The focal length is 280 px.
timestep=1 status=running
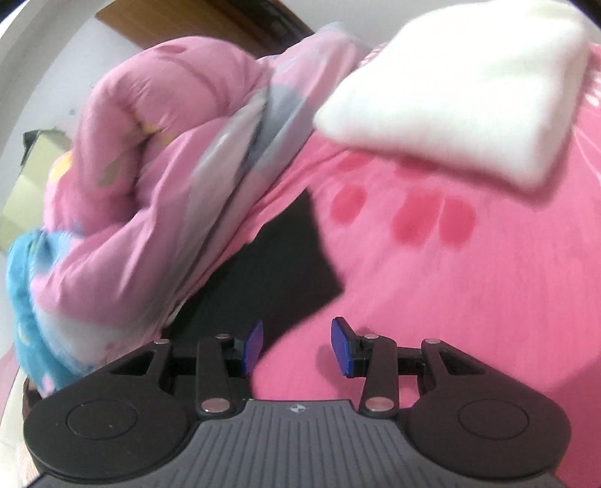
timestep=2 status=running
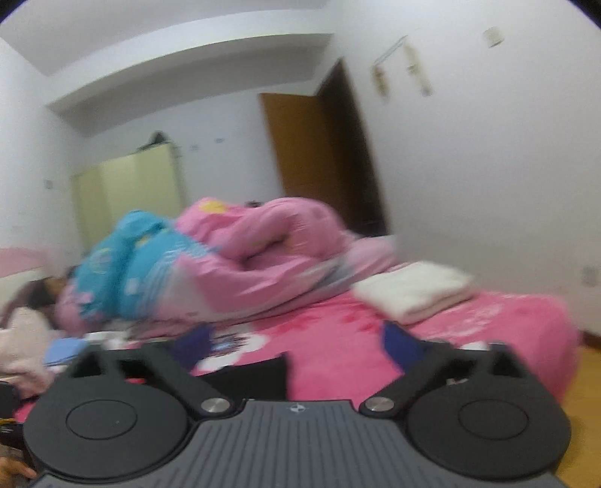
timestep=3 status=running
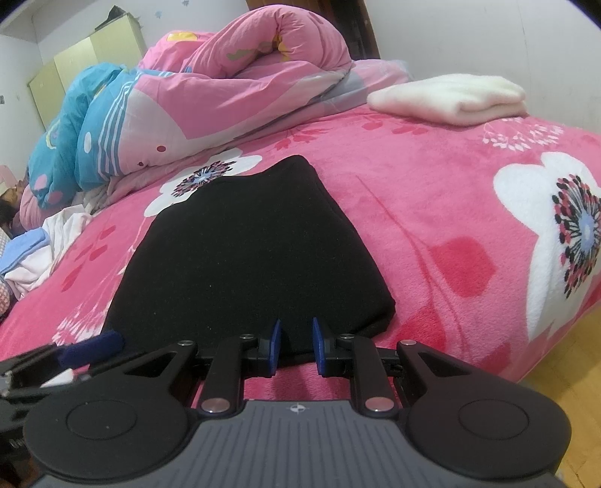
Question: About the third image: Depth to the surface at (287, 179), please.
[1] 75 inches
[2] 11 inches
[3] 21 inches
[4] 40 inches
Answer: [2]

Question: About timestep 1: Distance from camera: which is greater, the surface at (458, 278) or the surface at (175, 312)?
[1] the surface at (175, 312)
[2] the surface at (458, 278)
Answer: [1]

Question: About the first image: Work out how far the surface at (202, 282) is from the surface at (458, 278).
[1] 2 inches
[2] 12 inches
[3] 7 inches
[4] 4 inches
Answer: [2]

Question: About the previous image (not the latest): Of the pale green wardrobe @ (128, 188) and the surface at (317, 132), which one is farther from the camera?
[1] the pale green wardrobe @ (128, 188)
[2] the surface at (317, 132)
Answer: [2]

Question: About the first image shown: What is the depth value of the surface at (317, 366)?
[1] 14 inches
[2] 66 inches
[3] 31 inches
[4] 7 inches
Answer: [4]

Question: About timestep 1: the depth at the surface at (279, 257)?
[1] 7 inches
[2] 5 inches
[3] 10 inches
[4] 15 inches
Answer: [3]

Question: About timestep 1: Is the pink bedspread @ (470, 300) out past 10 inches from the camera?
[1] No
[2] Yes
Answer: [1]

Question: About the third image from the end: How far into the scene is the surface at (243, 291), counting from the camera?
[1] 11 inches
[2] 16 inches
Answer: [1]

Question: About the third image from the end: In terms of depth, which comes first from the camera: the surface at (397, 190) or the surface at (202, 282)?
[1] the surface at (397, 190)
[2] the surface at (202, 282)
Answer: [1]

